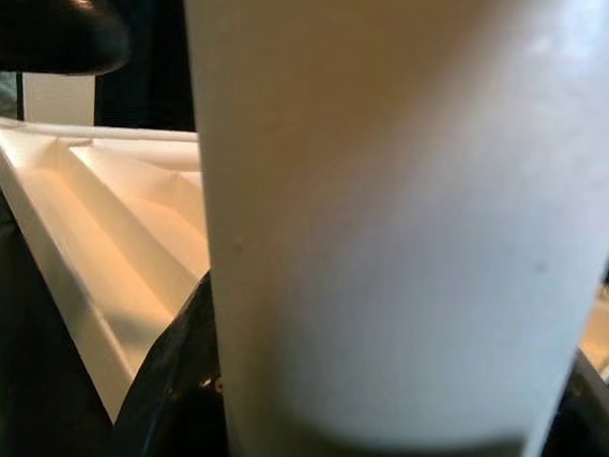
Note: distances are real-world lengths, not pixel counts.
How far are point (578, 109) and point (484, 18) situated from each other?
0.050ft

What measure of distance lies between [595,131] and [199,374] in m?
0.059

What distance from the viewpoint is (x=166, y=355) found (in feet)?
0.211

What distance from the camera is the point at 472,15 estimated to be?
0.044 metres

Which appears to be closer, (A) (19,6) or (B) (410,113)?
(B) (410,113)

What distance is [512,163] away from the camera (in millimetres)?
48

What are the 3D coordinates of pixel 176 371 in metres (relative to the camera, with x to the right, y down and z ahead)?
(-0.018, 0.020, 0.062)

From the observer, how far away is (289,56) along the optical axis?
4.7cm

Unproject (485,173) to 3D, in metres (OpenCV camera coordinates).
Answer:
(0.021, -0.006, 0.048)

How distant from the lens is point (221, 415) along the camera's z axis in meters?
0.062

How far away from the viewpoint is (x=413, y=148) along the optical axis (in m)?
0.048

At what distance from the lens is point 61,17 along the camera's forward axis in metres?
0.086

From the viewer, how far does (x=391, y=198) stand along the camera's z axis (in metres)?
0.049

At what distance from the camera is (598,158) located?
5.1 centimetres

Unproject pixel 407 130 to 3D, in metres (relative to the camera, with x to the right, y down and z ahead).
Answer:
(0.011, -0.011, 0.047)

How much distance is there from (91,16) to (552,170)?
90mm

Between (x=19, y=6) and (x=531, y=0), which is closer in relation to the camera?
(x=531, y=0)

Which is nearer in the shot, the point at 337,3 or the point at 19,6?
the point at 337,3

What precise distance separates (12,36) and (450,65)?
0.090 meters
